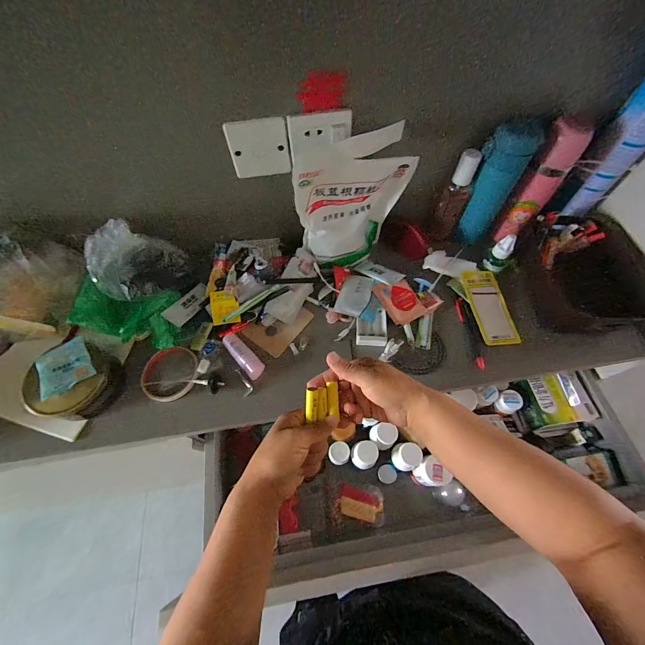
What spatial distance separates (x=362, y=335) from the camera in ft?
1.613

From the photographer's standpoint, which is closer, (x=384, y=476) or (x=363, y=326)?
(x=363, y=326)

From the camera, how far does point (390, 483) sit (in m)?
0.575

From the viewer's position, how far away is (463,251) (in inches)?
22.76

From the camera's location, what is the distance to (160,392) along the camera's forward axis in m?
0.457

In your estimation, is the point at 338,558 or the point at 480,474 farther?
the point at 338,558

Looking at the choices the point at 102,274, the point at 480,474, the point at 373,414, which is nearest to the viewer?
the point at 480,474

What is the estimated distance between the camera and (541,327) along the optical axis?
575 mm

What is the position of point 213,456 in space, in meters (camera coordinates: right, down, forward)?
(-0.193, 0.237, 0.540)

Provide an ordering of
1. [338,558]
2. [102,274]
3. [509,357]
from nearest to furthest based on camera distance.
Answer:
[102,274]
[338,558]
[509,357]

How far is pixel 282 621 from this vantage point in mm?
446

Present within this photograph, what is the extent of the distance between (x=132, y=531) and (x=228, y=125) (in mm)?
1664

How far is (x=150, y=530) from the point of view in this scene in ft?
4.053

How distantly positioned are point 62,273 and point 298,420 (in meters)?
0.431

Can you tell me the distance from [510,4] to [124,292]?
0.604 metres

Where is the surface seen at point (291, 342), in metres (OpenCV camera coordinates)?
(-0.050, 0.032, 0.494)

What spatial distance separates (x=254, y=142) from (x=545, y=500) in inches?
20.91

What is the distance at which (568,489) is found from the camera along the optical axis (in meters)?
0.280

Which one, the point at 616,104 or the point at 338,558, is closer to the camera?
the point at 616,104

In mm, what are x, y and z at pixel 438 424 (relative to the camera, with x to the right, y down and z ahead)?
(126, 110, 328)

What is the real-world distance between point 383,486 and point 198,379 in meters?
0.396

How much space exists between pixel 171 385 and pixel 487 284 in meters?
0.548

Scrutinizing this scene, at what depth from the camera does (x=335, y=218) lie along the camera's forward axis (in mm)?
484
